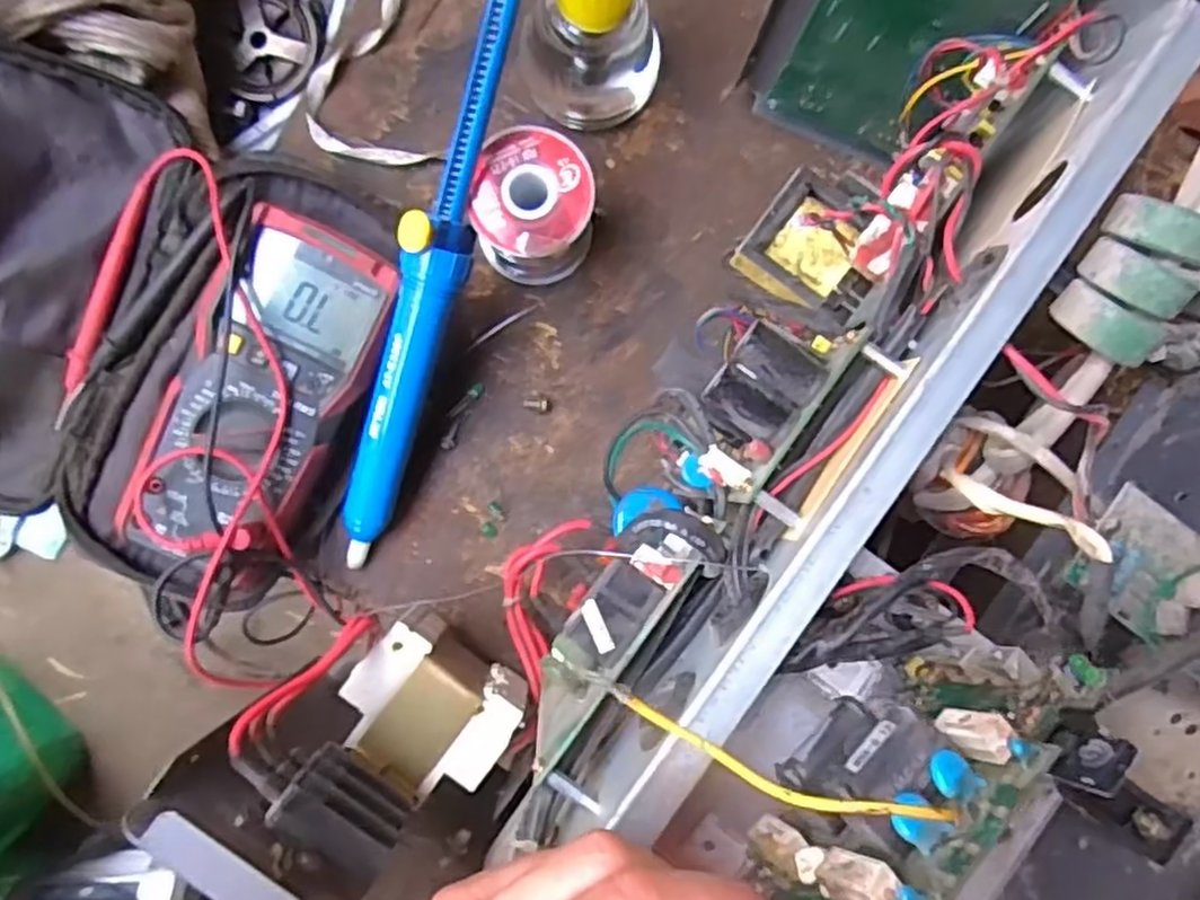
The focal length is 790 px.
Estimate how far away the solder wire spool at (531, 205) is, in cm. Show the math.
Opposite edges: (531, 124), (531, 286)
Actual span ~ 8.6 cm
Span in the image = 286 - 124 = 162 px
Distance from the camera = focal length * actual span / span in the image = 790 * 8.6 / 162 = 41.9 cm
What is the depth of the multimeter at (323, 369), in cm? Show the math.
Opposite edges: (309, 216), (173, 560)
Actual span ~ 18.9 cm
Span in the image = sqrt((309 - 173)**2 + (560 - 216)**2) = 370 px
Distance from the camera = focal length * actual span / span in the image = 790 * 18.9 / 370 = 40.4 cm
